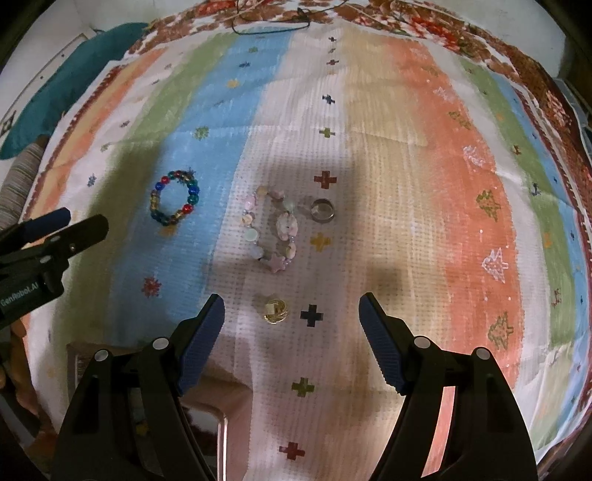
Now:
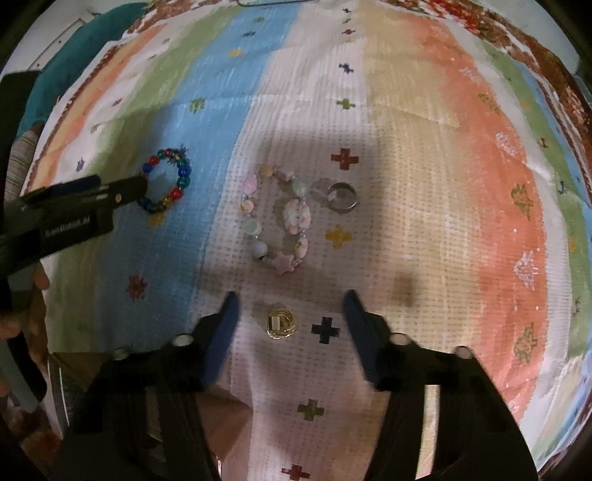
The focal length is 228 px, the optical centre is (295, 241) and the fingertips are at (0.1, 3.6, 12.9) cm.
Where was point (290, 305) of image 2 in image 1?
[283, 296]
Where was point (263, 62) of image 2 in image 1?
[258, 94]
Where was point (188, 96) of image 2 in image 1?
[193, 124]
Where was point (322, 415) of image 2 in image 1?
[313, 391]
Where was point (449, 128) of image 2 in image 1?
[417, 147]
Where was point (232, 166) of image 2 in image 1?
[234, 187]
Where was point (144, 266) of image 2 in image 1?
[158, 269]
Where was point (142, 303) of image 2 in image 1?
[156, 300]
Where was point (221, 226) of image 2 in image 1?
[226, 235]
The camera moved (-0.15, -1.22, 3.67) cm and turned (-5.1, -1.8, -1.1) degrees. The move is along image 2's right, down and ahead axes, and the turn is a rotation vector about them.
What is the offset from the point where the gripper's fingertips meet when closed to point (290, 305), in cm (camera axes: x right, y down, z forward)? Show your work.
Match in image 1: (283, 296)
Lens distortion: small
Corrected for the turn = (283, 296) rotated by (5.1, 1.8, 1.1) degrees = (289, 275)
Disparity in y = 275 − 305 = -30 px
Pixels from centre = 275 − 241 = 34 px
Depth = (focal length × move down − pixels from centre × move ahead) / disparity = (228 × (-1.22) − 34 × 3.67) / (-30) = (-278.16 − 124.78) / (-30) = -402.94 / (-30) = 13.4 cm
Right of the camera = (x − centre x) × depth / focal length = (290 − 295) × 13.4 / 228 = -0.3 cm
Down from the camera = (y − centre y) × depth / focal length = (305 − 241) × 13.4 / 228 = 3.8 cm
From the fingertips = (right, down, depth) − fingertips = (-0.3, 3.8, 13.4) − (0.1, 3.6, 12.9) = (-0.4, 0.2, 0.5) cm
Would the fingertips close on that exact spot? yes
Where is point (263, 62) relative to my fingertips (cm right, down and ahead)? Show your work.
Match in image 1: (258, 94)
Lens distortion: too large to triangulate
Depth ≈ 19.1 cm
Right of the camera ≈ -3.5 cm
Down from the camera ≈ -19.7 cm
From the fingertips = (right, down, depth) − fingertips = (-3.5, -19.7, 19.1) − (0.1, 3.6, 12.9) = (-3.6, -23.3, 6.2) cm
Would the fingertips close on that exact spot? no
